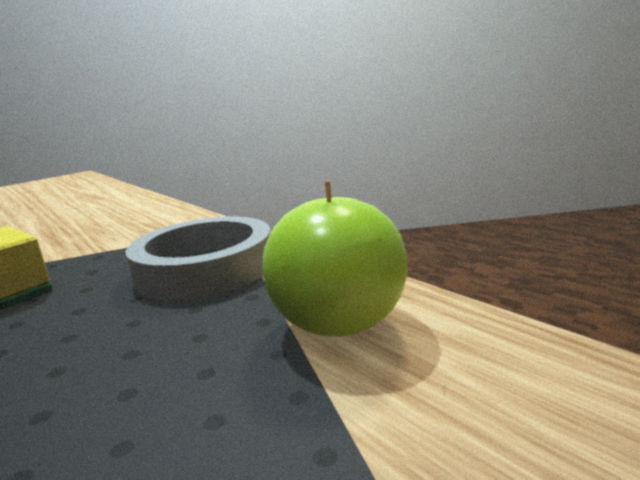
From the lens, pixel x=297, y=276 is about 20.4 cm away.
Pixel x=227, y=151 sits 266.6 cm from the camera.
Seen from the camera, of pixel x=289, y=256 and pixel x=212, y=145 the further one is pixel x=212, y=145.
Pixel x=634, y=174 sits 287.1 cm from the camera.
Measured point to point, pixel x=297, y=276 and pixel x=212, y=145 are 257.9 cm apart.
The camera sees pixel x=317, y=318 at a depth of 20.9 cm.
